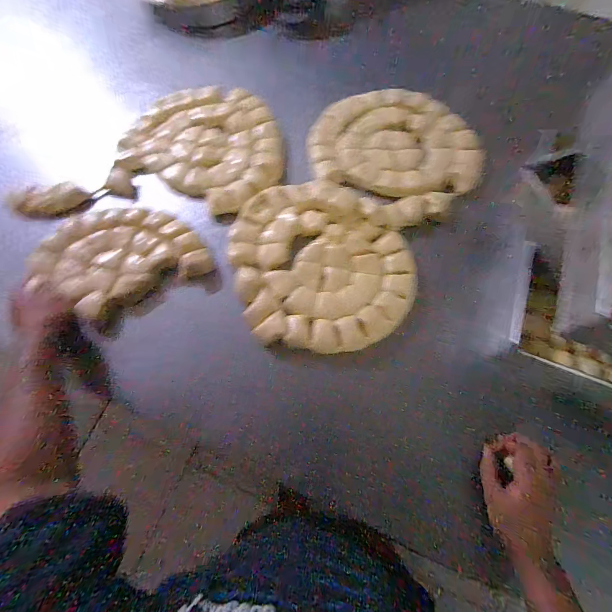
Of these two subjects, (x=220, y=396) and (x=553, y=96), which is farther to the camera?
(x=553, y=96)

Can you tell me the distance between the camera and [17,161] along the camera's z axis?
0.891 m

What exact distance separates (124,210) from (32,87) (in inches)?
40.06

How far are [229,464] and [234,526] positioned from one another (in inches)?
2.63

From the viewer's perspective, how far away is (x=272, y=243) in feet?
1.654

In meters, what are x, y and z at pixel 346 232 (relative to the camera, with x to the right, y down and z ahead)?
(0.065, -0.118, 0.498)

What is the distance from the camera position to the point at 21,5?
42.57 inches

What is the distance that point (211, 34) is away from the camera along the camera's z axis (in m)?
0.926

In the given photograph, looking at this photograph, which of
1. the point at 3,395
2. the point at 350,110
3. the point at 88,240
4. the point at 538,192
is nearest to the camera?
the point at 3,395

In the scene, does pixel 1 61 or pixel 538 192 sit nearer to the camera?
pixel 538 192

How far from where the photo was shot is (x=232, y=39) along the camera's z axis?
0.934 metres

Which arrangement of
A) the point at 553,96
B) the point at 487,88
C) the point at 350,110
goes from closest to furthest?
the point at 350,110
the point at 553,96
the point at 487,88

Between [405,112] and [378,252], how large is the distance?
0.302 metres

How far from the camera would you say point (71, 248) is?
47.6cm

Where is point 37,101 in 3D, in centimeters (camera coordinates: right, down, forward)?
(-89.8, -68.4, 103.7)

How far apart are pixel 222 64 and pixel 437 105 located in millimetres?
730

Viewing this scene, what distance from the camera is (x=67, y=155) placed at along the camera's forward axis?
106.1 centimetres

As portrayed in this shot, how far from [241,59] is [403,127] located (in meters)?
0.689

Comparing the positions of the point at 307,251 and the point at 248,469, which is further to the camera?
the point at 307,251

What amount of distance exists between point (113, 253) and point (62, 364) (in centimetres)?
18.6

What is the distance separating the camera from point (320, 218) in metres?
0.509

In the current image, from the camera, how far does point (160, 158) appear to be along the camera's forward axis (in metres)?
0.554

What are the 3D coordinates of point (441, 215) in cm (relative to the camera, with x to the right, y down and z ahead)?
(23.0, -15.5, 52.8)
